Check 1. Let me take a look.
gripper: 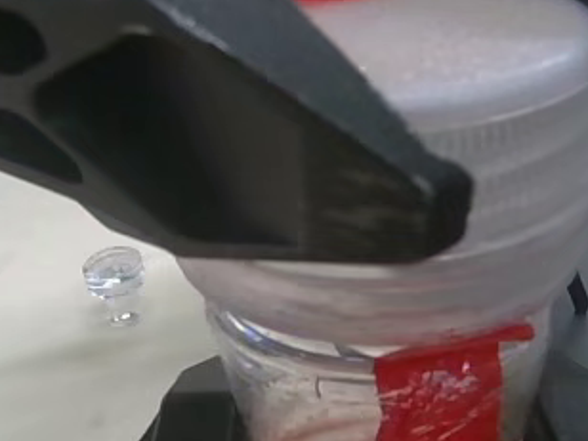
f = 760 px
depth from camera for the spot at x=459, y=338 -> 0.060 meters
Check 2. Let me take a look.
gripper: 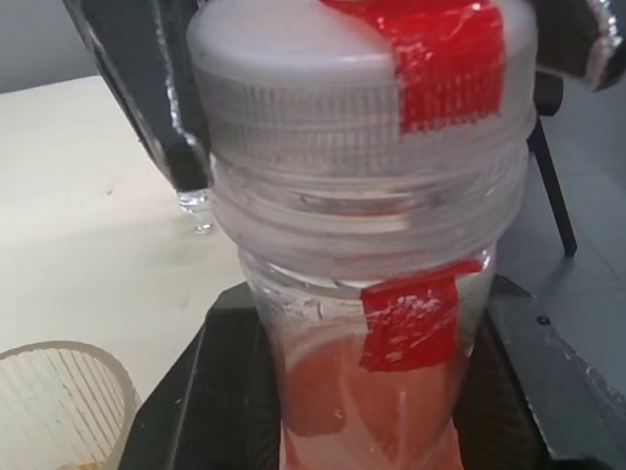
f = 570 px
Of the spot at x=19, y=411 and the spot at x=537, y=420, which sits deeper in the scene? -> The spot at x=19, y=411
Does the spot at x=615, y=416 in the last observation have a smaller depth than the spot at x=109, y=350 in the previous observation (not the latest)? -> Yes
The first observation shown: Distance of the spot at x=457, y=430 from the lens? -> 0.062 meters
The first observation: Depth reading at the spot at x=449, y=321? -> 0.058 meters
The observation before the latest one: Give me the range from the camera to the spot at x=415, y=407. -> 0.062 meters
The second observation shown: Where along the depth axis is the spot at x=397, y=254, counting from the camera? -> 0.057 meters
